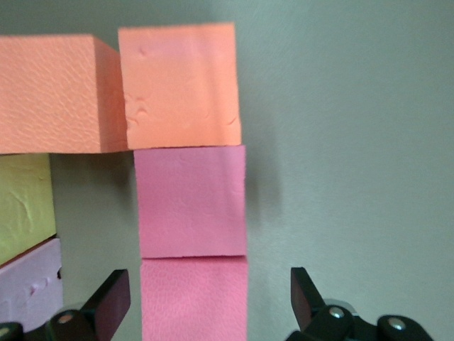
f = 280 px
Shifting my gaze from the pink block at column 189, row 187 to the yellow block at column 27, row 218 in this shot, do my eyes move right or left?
left
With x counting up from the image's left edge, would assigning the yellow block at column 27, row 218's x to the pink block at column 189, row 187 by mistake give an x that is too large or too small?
too small
